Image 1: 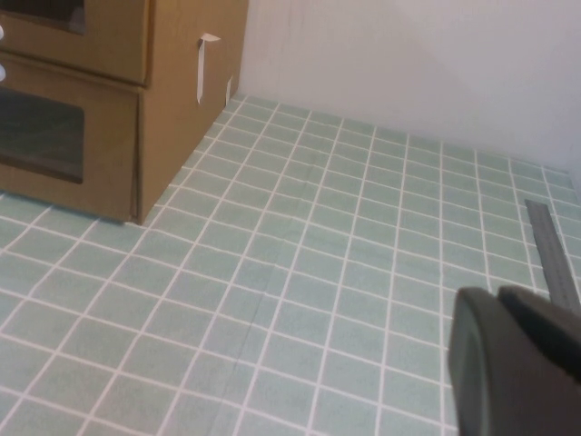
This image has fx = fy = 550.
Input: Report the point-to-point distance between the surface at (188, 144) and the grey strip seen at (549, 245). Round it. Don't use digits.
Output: Forty-two centimetres.
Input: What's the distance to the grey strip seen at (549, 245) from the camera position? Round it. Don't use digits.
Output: Sixty-two centimetres.
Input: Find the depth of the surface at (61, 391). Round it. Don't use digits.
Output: Thirty-eight centimetres.
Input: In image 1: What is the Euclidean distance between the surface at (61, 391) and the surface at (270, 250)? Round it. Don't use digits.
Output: Twenty-three centimetres.
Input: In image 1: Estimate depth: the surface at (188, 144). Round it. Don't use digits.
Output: Sixty-two centimetres.
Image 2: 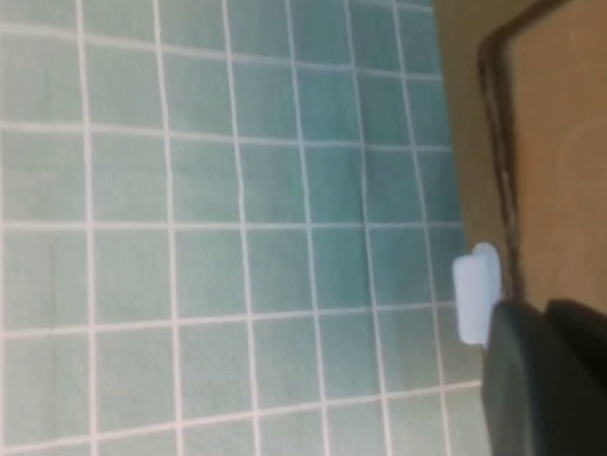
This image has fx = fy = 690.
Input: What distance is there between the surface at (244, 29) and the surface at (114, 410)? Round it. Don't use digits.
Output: Twenty-one centimetres.
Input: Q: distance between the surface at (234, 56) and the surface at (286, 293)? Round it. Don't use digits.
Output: Thirteen centimetres.
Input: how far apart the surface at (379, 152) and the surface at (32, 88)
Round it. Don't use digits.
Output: Twenty centimetres.
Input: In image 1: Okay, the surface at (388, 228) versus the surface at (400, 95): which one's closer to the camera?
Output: The surface at (388, 228).
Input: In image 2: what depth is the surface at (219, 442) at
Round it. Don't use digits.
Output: Thirty-three centimetres.
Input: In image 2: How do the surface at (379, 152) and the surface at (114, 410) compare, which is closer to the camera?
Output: The surface at (114, 410).
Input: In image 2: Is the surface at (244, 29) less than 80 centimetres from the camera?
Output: Yes.
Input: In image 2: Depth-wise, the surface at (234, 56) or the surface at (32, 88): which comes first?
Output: The surface at (32, 88).
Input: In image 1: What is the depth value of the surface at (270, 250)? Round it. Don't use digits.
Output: Fifty-three centimetres.
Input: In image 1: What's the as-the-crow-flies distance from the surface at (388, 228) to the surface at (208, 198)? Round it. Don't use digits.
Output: Twenty centimetres.
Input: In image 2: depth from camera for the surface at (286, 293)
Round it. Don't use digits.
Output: Thirty-seven centimetres.
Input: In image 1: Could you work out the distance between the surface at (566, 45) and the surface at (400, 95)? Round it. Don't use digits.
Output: Twenty centimetres.
